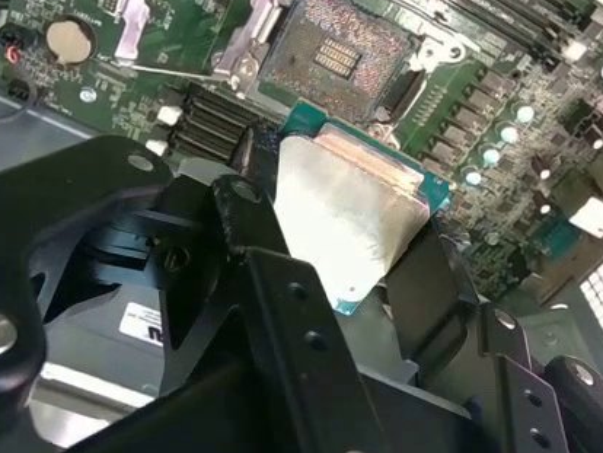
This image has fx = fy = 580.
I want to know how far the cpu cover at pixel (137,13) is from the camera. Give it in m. The cpu cover at pixel (137,13) has a depth from the camera of 0.217m.
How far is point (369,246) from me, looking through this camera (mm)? Seen from the camera, point (369,246) lies at a depth of 150mm.
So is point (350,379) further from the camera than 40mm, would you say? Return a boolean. True
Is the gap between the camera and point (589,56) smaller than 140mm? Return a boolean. False
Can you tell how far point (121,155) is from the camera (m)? Measured from the camera, point (121,155) is 0.102m away.
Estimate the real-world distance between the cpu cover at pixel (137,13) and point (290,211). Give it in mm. The estimated distance from point (290,211) to the cpu cover at pixel (137,13) is 121mm.
